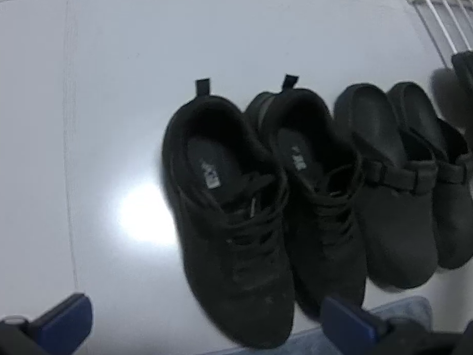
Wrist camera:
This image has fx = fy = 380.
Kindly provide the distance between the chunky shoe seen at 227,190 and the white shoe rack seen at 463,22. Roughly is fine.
about 721 mm
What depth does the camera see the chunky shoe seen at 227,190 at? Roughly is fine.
about 379 mm
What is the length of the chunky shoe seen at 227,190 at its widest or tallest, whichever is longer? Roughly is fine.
about 296 mm
